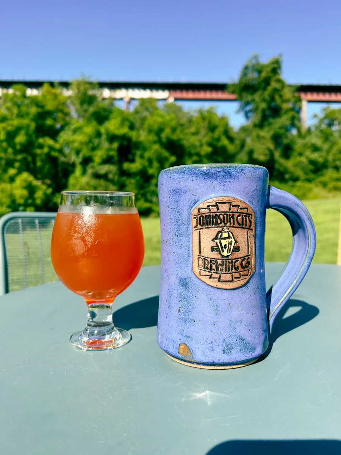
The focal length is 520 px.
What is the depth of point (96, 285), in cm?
44.4
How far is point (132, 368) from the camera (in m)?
0.388
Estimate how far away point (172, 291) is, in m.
0.398
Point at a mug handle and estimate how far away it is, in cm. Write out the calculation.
Pixel: (296, 253)
Edges: (270, 332), (295, 198)
Size in pixels = sqrt((295 - 270)**2 + (332 - 198)**2) = 136 px
True size ~ 10.9 cm
Distance from the camera = focal length * true size / size in pixels = 520 * 10.9 / 136 = 41.7 cm
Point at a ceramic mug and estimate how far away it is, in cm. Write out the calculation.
Pixel: (222, 262)
Edges: (213, 368), (232, 164)
Size in pixels = sqrt((232 - 213)**2 + (368 - 164)**2) = 205 px
True size ~ 15.3 cm
Distance from the camera = focal length * true size / size in pixels = 520 * 15.3 / 205 = 38.8 cm
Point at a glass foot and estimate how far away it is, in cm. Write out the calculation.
Pixel: (99, 341)
Edges: (69, 341), (131, 337)
Size in pixels = sqrt((131 - 69)**2 + (341 - 337)**2) = 62 px
True size ~ 5.2 cm
Distance from the camera = focal length * true size / size in pixels = 520 * 5.2 / 62 = 43.6 cm
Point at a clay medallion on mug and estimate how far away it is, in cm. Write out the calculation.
Pixel: (222, 242)
Edges: (222, 197), (224, 288)
Size in pixels = sqrt((224 - 222)**2 + (288 - 197)**2) = 91 px
True size ~ 6.7 cm
Distance from the camera = focal length * true size / size in pixels = 520 * 6.7 / 91 = 38.3 cm
